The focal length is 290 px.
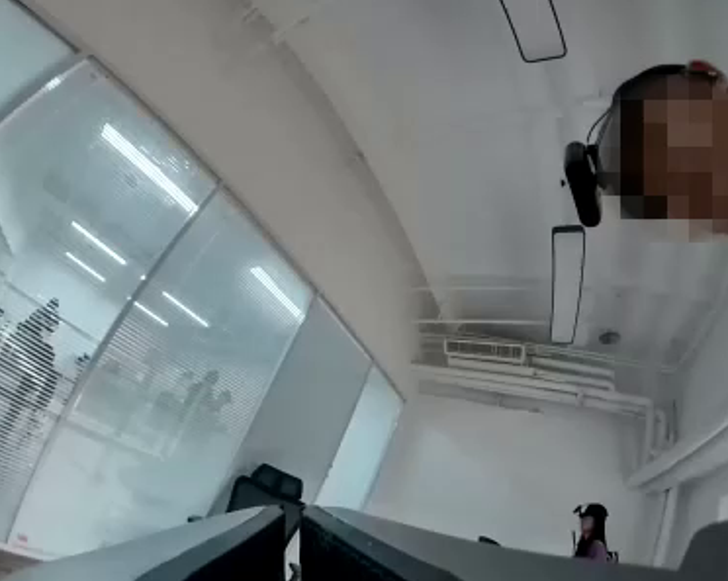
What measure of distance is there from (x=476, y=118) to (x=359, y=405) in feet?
7.631

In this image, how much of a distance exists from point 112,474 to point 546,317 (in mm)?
3541

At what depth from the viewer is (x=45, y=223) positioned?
2.558 feet

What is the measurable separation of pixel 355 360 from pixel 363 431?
74.1 centimetres

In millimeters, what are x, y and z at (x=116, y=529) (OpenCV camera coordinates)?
(-1160, 1111, 781)

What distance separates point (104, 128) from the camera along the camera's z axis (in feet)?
3.251

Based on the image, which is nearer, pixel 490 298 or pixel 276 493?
pixel 276 493

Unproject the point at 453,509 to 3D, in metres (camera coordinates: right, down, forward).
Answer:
(1.054, 2.191, 2.568)

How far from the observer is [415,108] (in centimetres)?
186.2

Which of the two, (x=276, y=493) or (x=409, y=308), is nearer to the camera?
(x=276, y=493)

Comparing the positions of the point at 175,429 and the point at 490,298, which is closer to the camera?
the point at 175,429

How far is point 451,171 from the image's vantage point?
2133mm

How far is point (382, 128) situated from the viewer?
2018mm

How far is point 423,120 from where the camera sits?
1.907 m

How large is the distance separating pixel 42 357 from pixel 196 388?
2.474 ft

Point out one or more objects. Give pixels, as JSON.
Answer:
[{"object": "distant person", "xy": [588, 531]}]

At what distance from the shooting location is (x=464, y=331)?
3311mm

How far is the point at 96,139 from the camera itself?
962 millimetres
